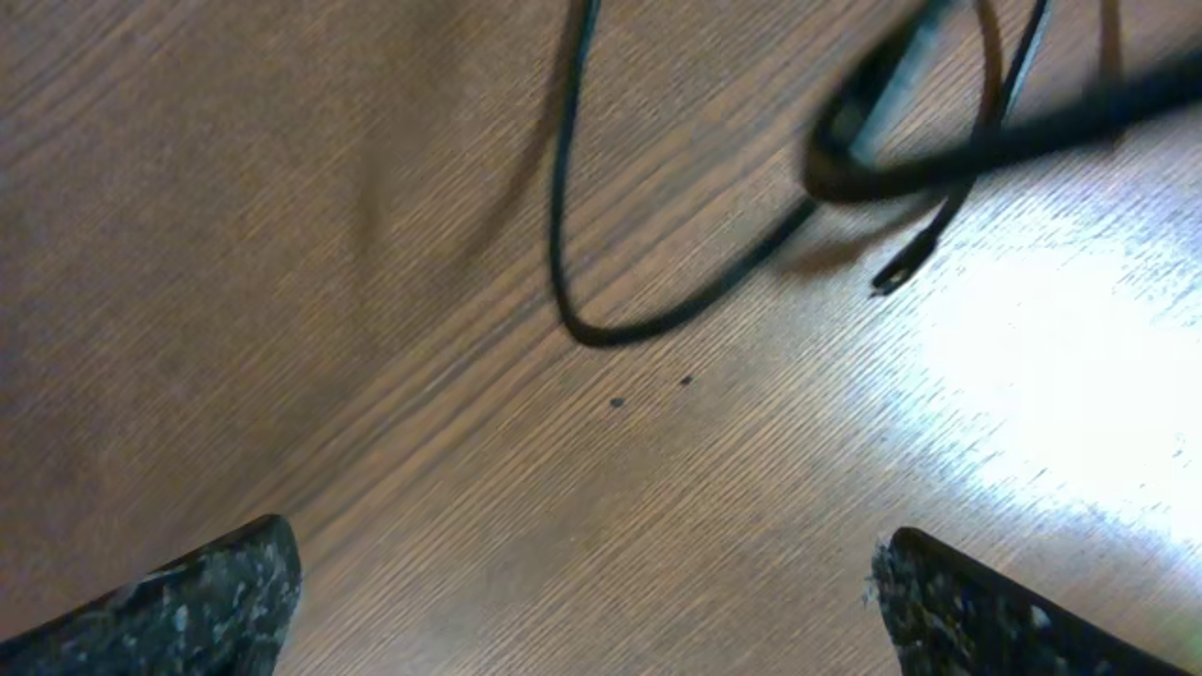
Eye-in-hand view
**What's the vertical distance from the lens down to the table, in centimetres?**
Roughly 21.8cm.

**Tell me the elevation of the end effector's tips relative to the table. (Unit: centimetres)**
Roughly 12.6cm.

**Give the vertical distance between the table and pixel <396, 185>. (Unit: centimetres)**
Roughly 0.0cm.

